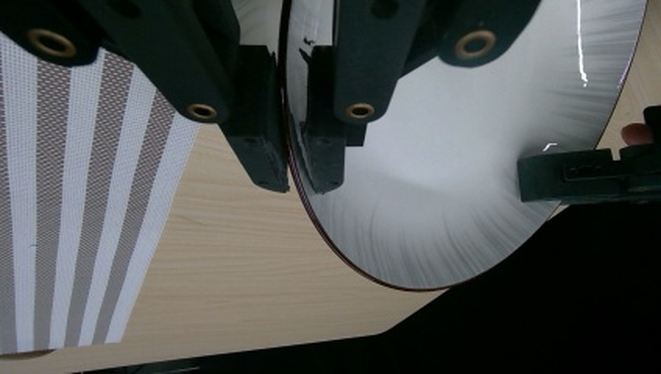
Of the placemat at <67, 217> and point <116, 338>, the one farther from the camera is point <116, 338>.
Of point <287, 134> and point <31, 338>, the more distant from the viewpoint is point <31, 338>.
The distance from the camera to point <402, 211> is 0.157m.
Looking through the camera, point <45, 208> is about 0.201m away.
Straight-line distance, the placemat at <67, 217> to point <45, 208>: 0.013m.
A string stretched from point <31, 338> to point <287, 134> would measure 0.370m.
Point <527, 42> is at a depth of 0.168m.
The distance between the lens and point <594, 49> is 0.165m.
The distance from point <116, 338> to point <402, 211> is 0.360m.
